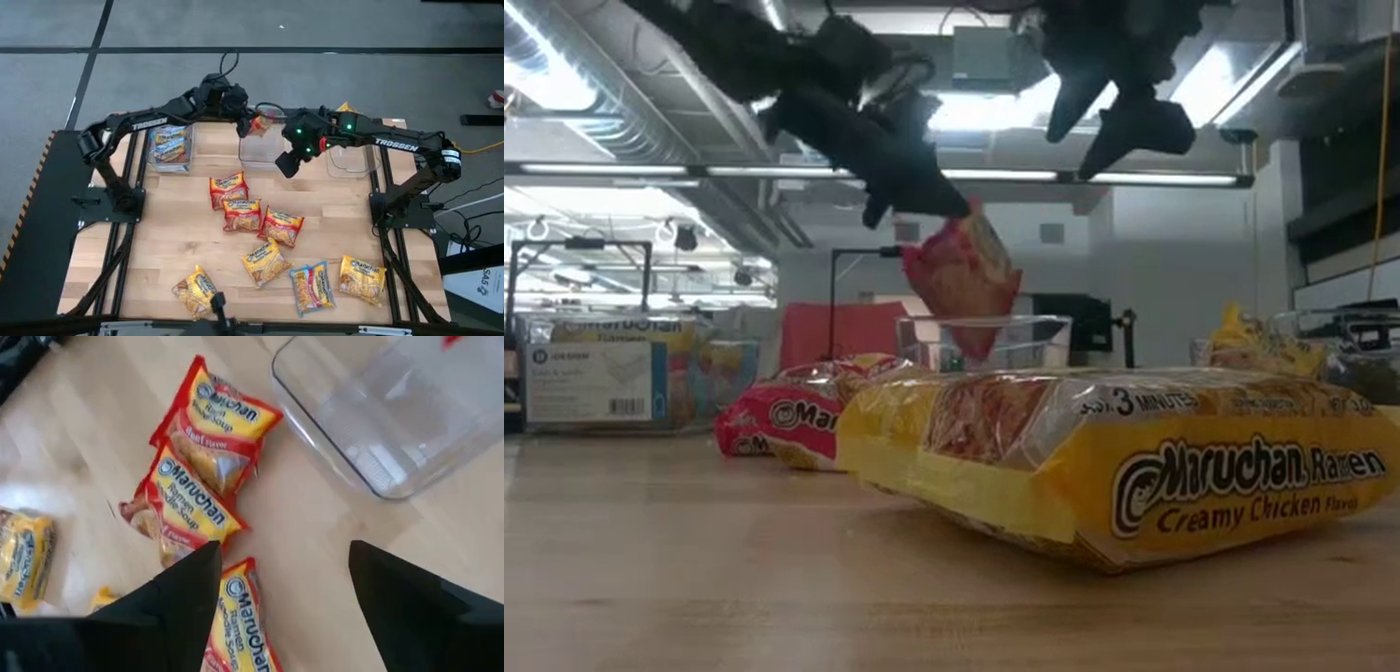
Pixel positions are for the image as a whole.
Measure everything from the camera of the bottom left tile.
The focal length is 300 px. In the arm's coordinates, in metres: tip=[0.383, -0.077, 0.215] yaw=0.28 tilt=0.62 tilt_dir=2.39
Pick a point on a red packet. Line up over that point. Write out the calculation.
Red packet: at (211, 415)
Spot straight below the gripper: (343, 552)
Gap right in the image ≈ -0.126 m
Gap up in the image ≈ 0.145 m
Image right, in the arm's axes = (cos(yaw), sin(yaw)) = (cos(0.28), sin(0.28)) = (0.961, 0.276)
Image up, in the arm's axes = (-sin(yaw), cos(yaw)) = (-0.276, 0.961)
Move = gap right × image right + gap up × image up = -0.126 × (0.961, 0.276) + 0.145 × (-0.276, 0.961) = (-0.161, 0.105) m
New position = tip + move = (0.383, -0.077) + (-0.161, 0.105) = (0.222, 0.028) m
Length of the move = √((-0.161)² + 0.105²) = 0.192 m
Lined up before the move (within 0.02 m)? 0.192 ≥ 0.02, so no
